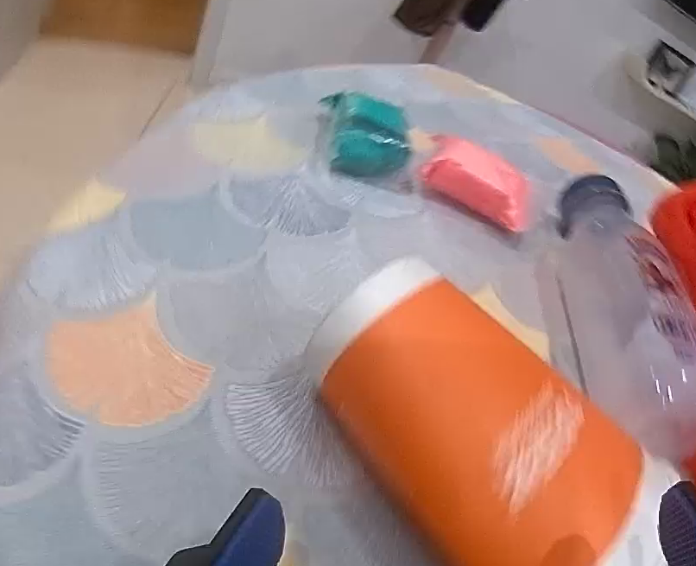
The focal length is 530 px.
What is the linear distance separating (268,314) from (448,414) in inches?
3.25

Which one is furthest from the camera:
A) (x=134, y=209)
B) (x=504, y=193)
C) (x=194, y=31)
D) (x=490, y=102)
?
(x=194, y=31)

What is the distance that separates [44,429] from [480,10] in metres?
1.47

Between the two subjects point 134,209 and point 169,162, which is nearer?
point 134,209

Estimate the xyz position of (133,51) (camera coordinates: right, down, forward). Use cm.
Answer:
(-86.5, -89.0, 179.8)

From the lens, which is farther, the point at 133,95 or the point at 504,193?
the point at 133,95

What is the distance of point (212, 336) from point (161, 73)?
1.83 metres

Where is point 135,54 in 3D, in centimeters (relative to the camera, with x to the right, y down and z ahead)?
(-84.8, -86.8, 178.6)

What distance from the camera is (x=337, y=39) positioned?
161.9 centimetres

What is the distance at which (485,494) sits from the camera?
0.13 meters

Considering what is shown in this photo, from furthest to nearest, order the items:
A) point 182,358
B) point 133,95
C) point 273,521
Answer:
point 133,95
point 182,358
point 273,521

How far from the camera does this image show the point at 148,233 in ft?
0.68

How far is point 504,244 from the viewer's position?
0.27m

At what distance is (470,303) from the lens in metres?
0.17

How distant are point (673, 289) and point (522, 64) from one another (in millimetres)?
1698

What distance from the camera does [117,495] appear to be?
135mm

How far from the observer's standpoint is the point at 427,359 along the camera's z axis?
149mm

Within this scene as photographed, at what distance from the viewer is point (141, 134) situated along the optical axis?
1.44 m

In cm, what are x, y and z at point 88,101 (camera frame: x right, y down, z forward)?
(-86.2, -59.2, 150.5)

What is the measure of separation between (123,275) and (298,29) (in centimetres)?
163.3

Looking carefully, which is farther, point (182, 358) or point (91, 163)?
point (91, 163)

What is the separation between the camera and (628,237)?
0.22 metres

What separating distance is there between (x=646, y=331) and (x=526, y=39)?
1.70 metres
